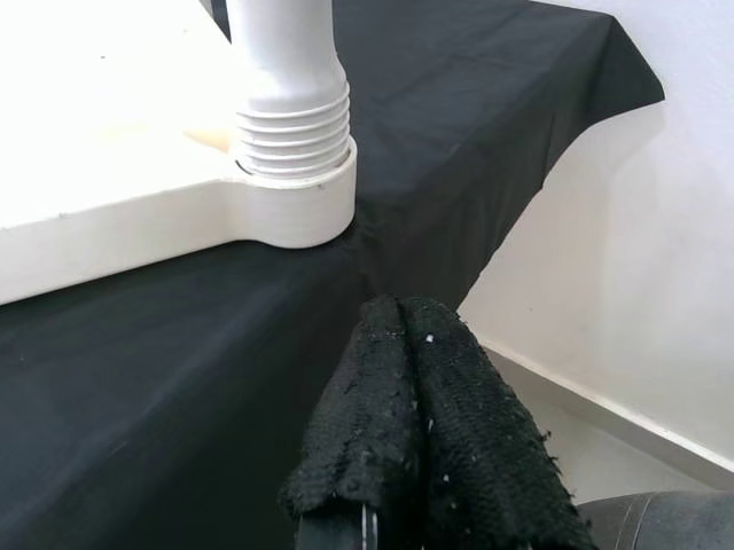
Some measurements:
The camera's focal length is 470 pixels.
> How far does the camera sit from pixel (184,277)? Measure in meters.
0.228 m
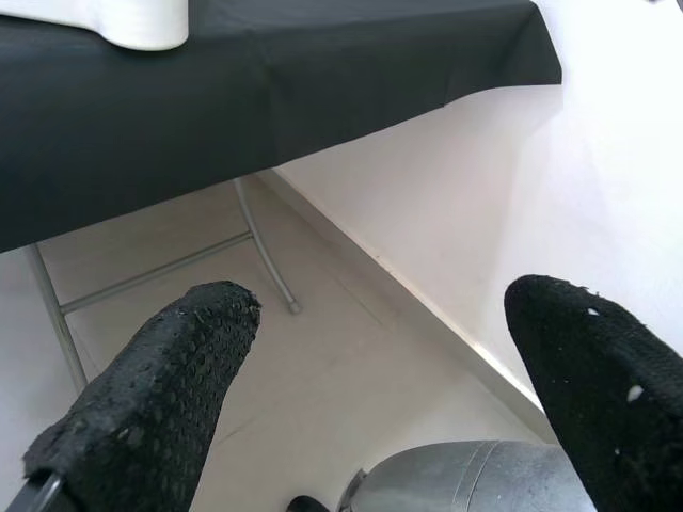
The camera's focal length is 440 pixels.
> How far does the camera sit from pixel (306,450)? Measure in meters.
0.861 m
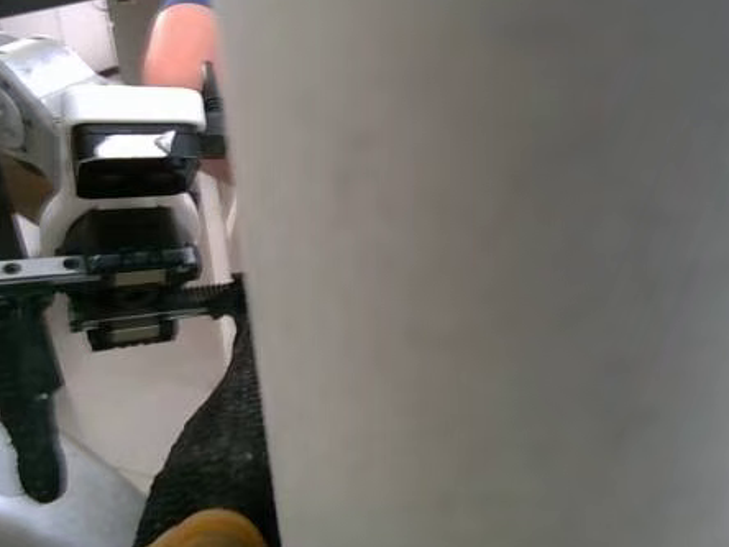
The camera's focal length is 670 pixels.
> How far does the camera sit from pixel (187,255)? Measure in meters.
0.238 m
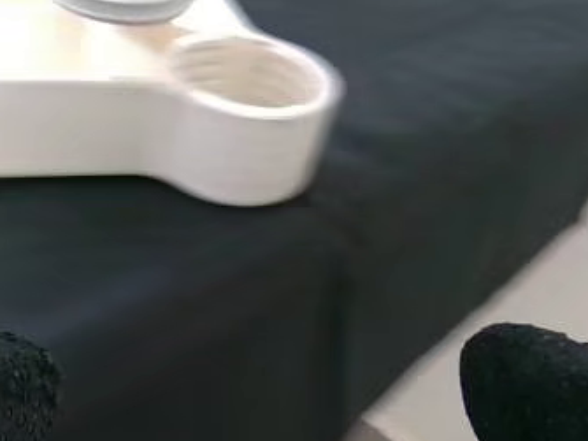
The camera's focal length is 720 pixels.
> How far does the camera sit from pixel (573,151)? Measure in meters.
0.428 m
